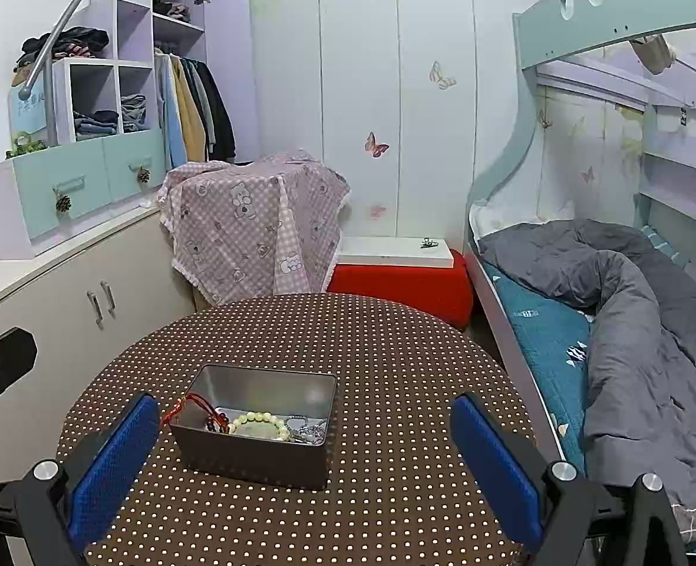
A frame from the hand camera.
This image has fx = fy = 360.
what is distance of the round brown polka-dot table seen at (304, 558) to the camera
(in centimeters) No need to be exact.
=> 23 cm
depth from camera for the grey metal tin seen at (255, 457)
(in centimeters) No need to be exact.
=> 28 cm
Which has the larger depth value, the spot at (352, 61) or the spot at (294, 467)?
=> the spot at (352, 61)
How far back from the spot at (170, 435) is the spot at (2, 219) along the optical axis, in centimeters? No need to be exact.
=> 34 cm
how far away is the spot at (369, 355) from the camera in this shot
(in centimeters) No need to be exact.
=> 48 cm
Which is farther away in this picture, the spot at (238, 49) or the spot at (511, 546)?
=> the spot at (238, 49)
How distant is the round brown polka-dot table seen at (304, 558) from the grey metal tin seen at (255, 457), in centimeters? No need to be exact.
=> 10 cm
